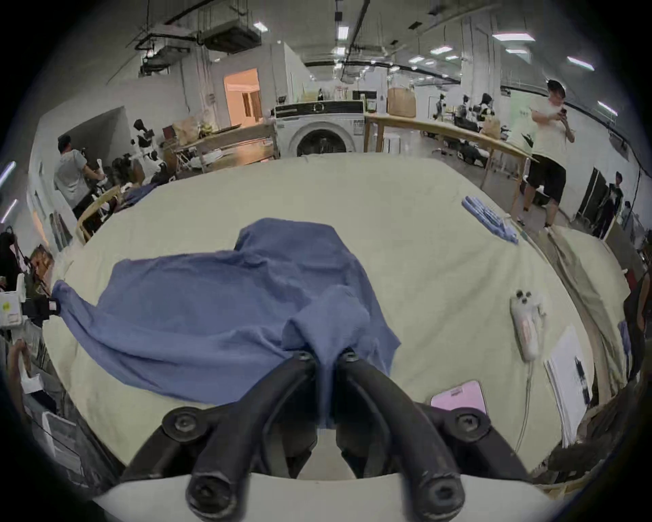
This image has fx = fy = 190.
Checking pixel 213,136 against pixel 209,114, the farther from the camera turns out to be pixel 209,114.
Relative to the camera, pixel 375,334 sits at a depth of 21 centimetres.
When pixel 475,303 and pixel 207,112 are compared by camera distance, the farther is pixel 207,112.
The estimated depth of pixel 279,169 from the camera is 71 centimetres.
